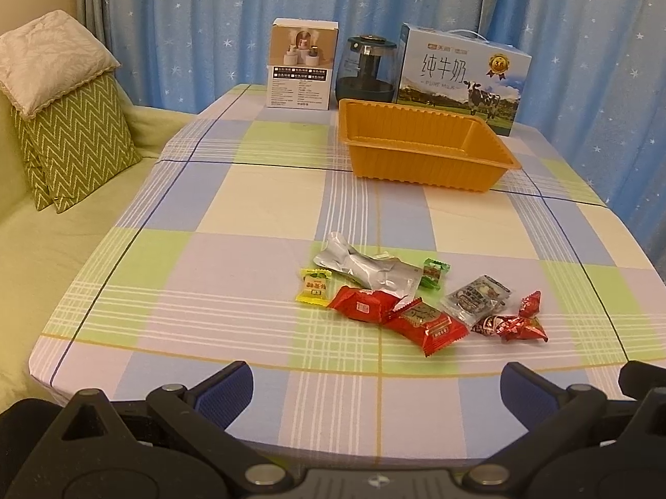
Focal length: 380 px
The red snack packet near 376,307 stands 30 millimetres high.
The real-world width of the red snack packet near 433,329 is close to 36 millimetres.
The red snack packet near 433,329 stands 36 millimetres high.
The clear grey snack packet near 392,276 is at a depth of 391 millimetres.
